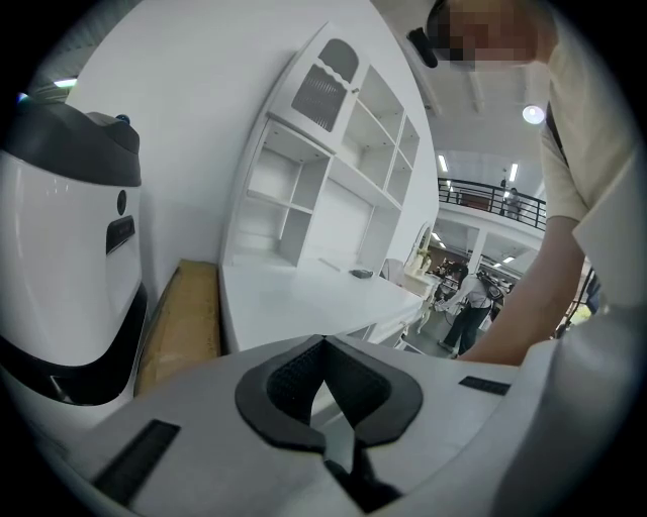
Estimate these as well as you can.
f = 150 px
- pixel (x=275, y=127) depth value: 0.403 meters
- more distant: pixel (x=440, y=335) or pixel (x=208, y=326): pixel (x=440, y=335)
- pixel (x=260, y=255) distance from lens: 0.639 meters
